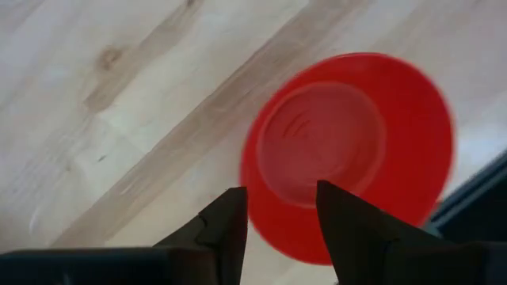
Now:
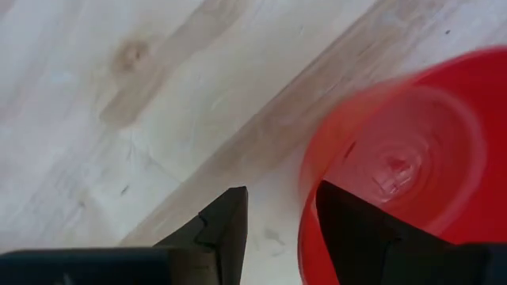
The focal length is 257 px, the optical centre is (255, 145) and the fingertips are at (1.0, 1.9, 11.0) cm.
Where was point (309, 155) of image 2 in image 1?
[243, 135]
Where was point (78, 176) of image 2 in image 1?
[65, 146]
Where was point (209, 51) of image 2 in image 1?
[166, 56]
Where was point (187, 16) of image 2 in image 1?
[151, 31]
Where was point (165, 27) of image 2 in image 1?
[135, 38]
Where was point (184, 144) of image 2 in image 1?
[147, 124]
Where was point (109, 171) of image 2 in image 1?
[89, 143]
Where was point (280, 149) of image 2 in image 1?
[219, 130]
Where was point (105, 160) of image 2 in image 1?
[87, 134]
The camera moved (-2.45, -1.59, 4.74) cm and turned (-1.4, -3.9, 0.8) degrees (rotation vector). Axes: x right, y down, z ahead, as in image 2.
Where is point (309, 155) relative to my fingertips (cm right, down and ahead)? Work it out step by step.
Same point in image 1: (243, 135)
Lens distortion: small
With the camera's turn undone = (243, 135) rotated by (1.4, 3.9, -0.8) degrees = (260, 129)
Disparity in x = 260 − 309 = -49 px
Pixels from centre = 260 − 255 = 5 px
Depth = (focal length × move right − pixels from centre × move ahead) / disparity = (257 × (-2.45) − 5 × 4.74) / (-49) = (-629.65 − 23.7) / (-49) = -653.35 / (-49) = 13.3 cm
Right of the camera = (x − centre x) × depth / focal length = (309 − 255) × 13.3 / 257 = 2.8 cm
Down from the camera = (y − centre y) × depth / focal length = (155 − 145) × 13.3 / 257 = 0.5 cm
Offset = (right, down, depth) − fingertips = (2.8, 0.5, 13.3) − (1.0, 1.9, 11.0) = (1.8, -1.4, 2.3) cm
Between the fingers? no
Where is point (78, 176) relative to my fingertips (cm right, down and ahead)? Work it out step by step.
Same point in image 1: (65, 146)
Lens distortion: small
With the camera's turn undone = (65, 146) rotated by (1.4, 3.9, -0.8) degrees = (91, 142)
Disparity in y = 142 − 176 = -34 px
Pixels from centre = 142 − 145 = -3 px
Depth = (focal length × move down − pixels from centre × move ahead) / disparity = (257 × (-1.59) − (-3) × 4.74) / (-34) = (-408.63 − (-14.22)) / (-34) = -394.41 / (-34) = 11.6 cm
Right of the camera = (x − centre x) × depth / focal length = (78 − 255) × 11.6 / 257 = -8.0 cm
Down from the camera = (y − centre y) × depth / focal length = (176 − 145) × 11.6 / 257 = 1.4 cm
Offset = (right, down, depth) − fingertips = (-8.0, 1.4, 11.6) − (1.0, 1.9, 11.0) = (-9.0, -0.5, 0.6) cm
Between the fingers? no
